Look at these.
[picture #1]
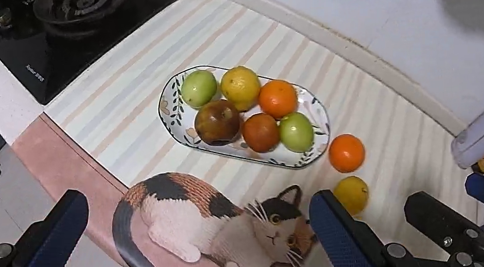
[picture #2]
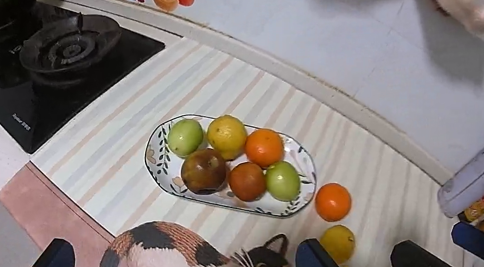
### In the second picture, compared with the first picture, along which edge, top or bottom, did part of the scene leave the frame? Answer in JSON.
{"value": "bottom"}

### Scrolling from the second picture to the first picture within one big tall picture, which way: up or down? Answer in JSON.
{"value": "down"}

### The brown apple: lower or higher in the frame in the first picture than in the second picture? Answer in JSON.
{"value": "higher"}

